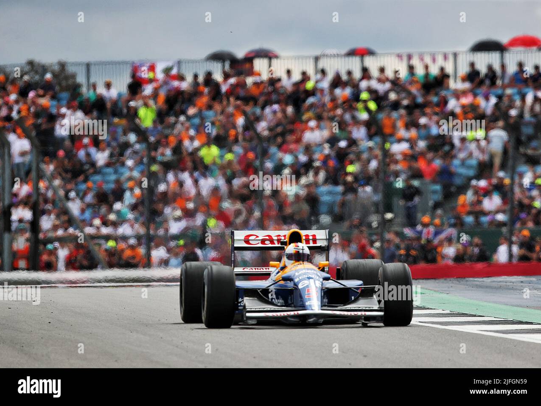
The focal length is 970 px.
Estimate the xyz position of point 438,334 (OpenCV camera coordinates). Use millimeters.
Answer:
(1835, 1426, 10614)

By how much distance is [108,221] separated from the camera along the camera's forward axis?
2069 cm

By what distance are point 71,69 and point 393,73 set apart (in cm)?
867

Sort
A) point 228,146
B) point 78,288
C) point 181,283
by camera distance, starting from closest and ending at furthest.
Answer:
point 181,283, point 78,288, point 228,146

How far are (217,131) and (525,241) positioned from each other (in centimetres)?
769

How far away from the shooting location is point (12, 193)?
20808 millimetres

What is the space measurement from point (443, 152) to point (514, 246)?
367 centimetres

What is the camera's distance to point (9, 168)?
1870 cm

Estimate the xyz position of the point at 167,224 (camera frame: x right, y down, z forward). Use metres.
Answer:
(-2.09, 0.44, 19.86)

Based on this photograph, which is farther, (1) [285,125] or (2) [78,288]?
(1) [285,125]

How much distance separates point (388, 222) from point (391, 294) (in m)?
9.03

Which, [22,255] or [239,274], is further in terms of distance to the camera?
[22,255]

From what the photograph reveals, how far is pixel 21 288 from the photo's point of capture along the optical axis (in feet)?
58.0

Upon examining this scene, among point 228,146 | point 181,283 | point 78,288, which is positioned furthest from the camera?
point 228,146

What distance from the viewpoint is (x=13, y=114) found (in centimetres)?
2525

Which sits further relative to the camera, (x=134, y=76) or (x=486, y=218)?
(x=134, y=76)

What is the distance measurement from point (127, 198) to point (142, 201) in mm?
370

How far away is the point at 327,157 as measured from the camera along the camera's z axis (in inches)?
886

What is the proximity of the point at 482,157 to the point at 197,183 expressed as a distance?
660cm

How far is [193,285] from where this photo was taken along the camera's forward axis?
38.8ft

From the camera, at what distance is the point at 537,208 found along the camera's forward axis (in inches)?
801

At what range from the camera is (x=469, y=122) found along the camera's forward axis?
949 inches
